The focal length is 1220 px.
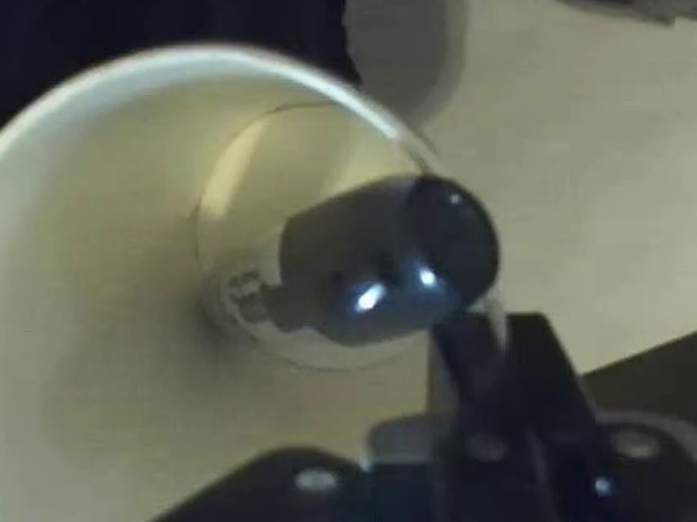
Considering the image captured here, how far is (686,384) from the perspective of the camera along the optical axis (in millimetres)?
328

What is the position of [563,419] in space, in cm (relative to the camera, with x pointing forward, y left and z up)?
(13.9, -2.4, -1.8)

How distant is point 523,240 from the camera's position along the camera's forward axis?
339mm

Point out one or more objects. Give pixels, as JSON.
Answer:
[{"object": "cup", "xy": [44, 366]}]

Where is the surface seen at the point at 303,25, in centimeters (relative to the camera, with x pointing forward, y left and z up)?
(36.3, 1.4, 7.0)

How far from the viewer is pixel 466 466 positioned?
0.411 ft

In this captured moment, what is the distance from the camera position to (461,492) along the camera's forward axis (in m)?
0.119

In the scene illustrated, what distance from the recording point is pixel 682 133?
0.322 meters

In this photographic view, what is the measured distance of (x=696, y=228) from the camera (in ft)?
1.056

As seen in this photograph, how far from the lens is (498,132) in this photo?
341 millimetres

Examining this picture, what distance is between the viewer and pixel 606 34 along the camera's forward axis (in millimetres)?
328
